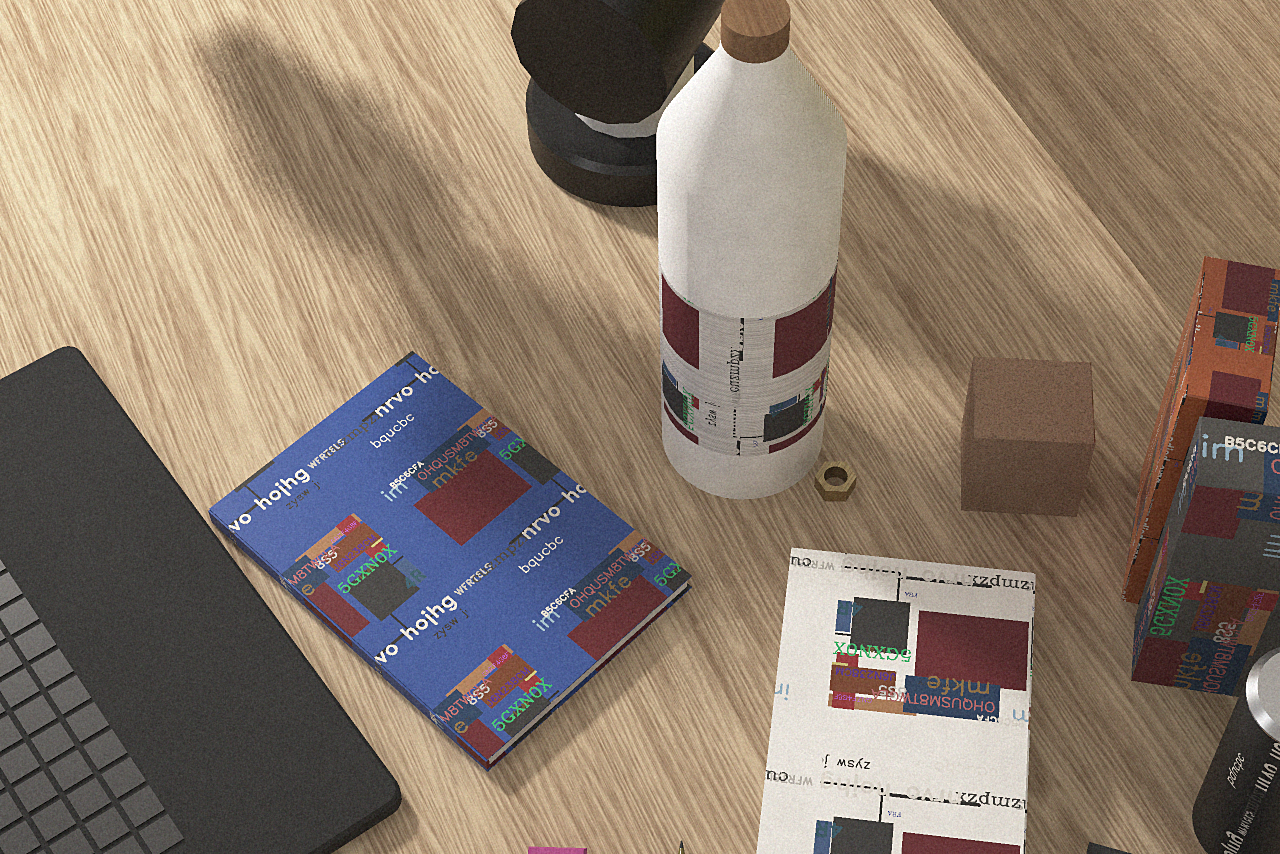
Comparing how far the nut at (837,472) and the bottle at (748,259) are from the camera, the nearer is the bottle.
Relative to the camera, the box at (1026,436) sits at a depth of 110.1 cm.
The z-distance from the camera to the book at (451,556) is 113.2 cm.
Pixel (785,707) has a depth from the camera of 105.6 cm.
